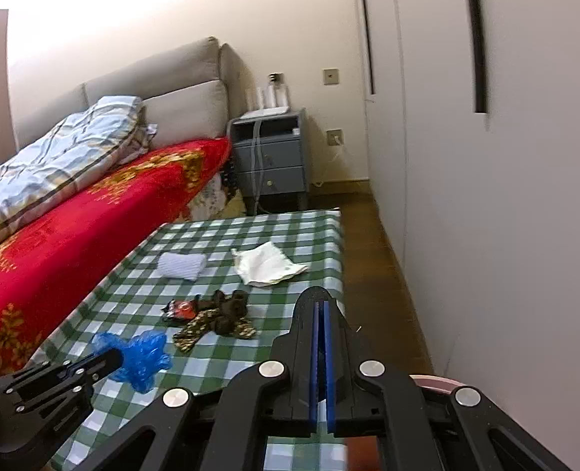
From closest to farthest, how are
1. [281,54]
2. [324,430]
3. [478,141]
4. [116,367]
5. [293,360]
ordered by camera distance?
1. [293,360]
2. [116,367]
3. [324,430]
4. [478,141]
5. [281,54]

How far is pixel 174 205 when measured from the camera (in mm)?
899

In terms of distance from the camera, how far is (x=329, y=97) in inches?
60.71

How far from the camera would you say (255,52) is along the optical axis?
1.461 metres

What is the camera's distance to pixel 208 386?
0.333 metres

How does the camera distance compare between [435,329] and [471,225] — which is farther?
[435,329]

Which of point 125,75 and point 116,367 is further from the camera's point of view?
point 125,75

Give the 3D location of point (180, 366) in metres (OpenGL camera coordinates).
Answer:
(-0.150, -0.174, -0.367)

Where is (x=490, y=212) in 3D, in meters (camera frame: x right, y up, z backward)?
(0.246, 0.028, -0.321)

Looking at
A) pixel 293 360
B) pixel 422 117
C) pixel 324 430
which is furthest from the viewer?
pixel 422 117

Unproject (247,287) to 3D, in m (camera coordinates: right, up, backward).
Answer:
(-0.073, -0.087, -0.516)

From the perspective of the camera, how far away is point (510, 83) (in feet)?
0.738

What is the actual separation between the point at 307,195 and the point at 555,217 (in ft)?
4.306

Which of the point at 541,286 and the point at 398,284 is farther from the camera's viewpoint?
the point at 398,284

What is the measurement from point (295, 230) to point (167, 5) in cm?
166.2

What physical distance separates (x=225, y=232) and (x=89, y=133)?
0.953m

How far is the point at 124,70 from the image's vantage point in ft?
4.318

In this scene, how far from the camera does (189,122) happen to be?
4.397ft

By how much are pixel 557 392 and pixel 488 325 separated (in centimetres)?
16.5

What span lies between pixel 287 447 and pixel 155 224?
2.276ft

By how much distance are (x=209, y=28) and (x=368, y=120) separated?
1.040m

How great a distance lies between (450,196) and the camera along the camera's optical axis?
461 millimetres

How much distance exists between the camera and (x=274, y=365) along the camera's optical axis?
7.8 centimetres
